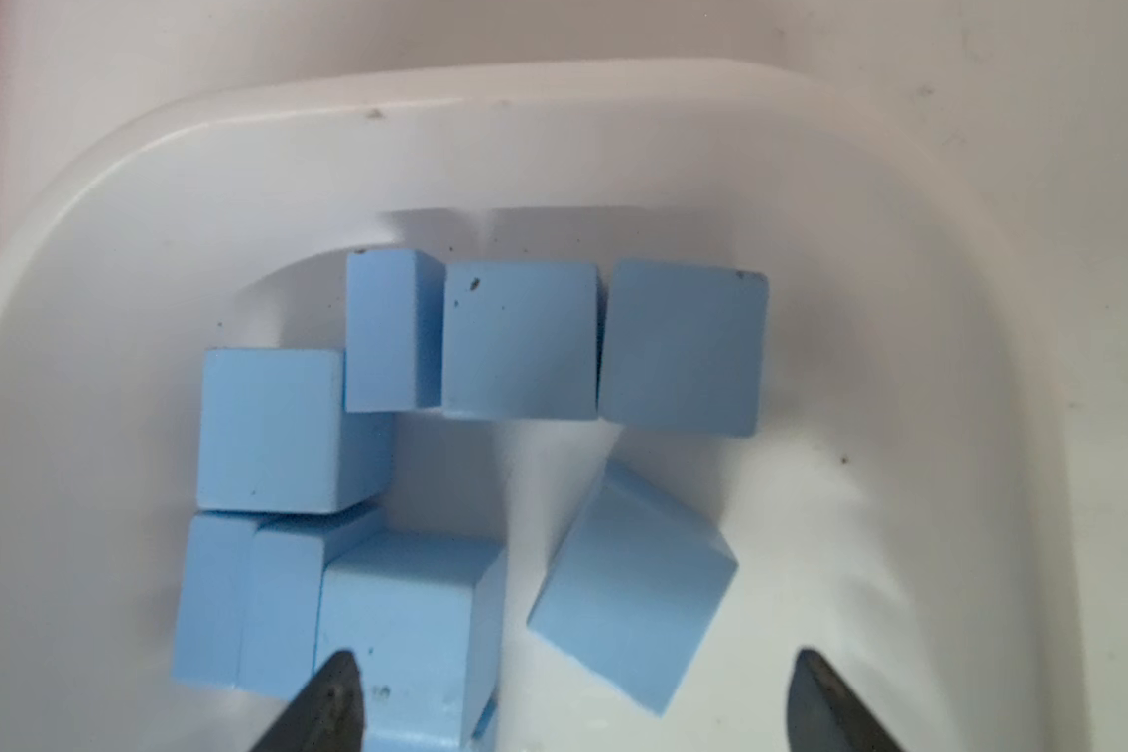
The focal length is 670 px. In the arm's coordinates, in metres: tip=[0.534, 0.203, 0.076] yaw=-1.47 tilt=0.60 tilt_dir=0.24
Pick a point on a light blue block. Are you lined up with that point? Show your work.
Light blue block: pixel (644, 565)
Going straight down, the gripper lands at: (595, 619)
Error right in the picture ≈ 0.009 m
Error up in the picture ≈ 0.010 m
Picture right, in the arm's axes = (cos(yaw), sin(yaw)) = (cos(-1.47), sin(-1.47)) = (0.101, -0.995)
Picture up, in the arm's axes = (-sin(yaw), cos(yaw)) = (0.995, 0.101)
Move = error right · picture right + error up · picture up = 0.009 · (0.101, -0.995) + 0.010 · (0.995, 0.101) = (0.011, -0.008) m
New position = tip + move = (0.534, 0.203) + (0.011, -0.008) = (0.545, 0.195) m
Length of the move = √(0.011² + (-0.008)²) = 0.014 m
Lined up (within 0.02 m)? 0.014 < 0.02, so yes
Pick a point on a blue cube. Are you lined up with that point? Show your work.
Blue cube: pixel (287, 457)
Going straight down, the gripper lands at: (595, 619)
Error right in the picture ≈ -0.061 m
Error up in the picture ≈ 0.027 m
Picture right, in the arm's axes = (cos(yaw), sin(yaw)) = (cos(-1.47), sin(-1.47)) = (0.101, -0.995)
Picture up, in the arm's axes = (-sin(yaw), cos(yaw)) = (0.995, 0.101)
Move = error right · picture right + error up · picture up = -0.061 · (0.101, -0.995) + 0.027 · (0.995, 0.101) = (0.021, 0.063) m
New position = tip + move = (0.534, 0.203) + (0.021, 0.063) = (0.555, 0.266) m
Length of the move = √(0.021² + 0.063²) = 0.066 m
Lined up (within 0.02 m)? 0.066 ≥ 0.02, so no
